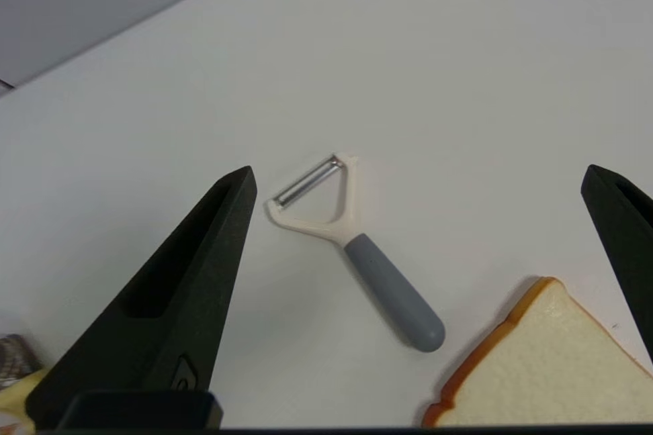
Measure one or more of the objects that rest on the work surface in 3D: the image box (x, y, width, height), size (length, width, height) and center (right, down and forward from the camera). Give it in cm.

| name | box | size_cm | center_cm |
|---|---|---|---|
| gray handled peeler | [267, 154, 178, 198] | [14.1, 6.6, 2.2] | [1.7, 3.0, 28.6] |

